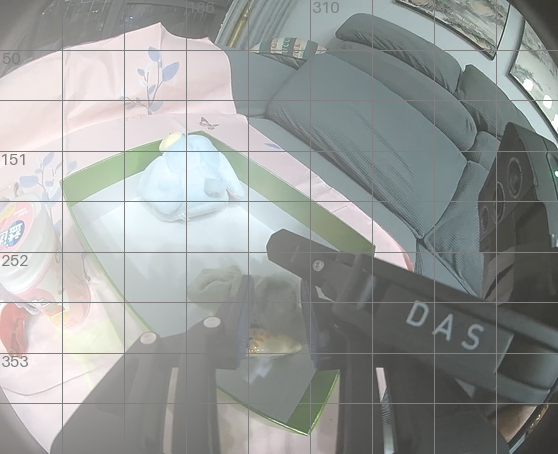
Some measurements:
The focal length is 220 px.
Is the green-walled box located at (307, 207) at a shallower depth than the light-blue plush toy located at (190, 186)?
No

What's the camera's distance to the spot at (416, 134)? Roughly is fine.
~0.51 m

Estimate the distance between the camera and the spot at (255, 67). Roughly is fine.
~0.58 m

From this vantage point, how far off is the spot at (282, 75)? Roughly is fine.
~0.66 m

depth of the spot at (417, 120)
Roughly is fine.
~0.52 m

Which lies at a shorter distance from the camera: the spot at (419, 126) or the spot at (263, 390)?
The spot at (263, 390)

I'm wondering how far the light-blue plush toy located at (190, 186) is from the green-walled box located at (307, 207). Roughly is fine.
~0.12 m

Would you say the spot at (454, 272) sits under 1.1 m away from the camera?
Yes

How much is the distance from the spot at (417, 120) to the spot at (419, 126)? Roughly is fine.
~0.02 m

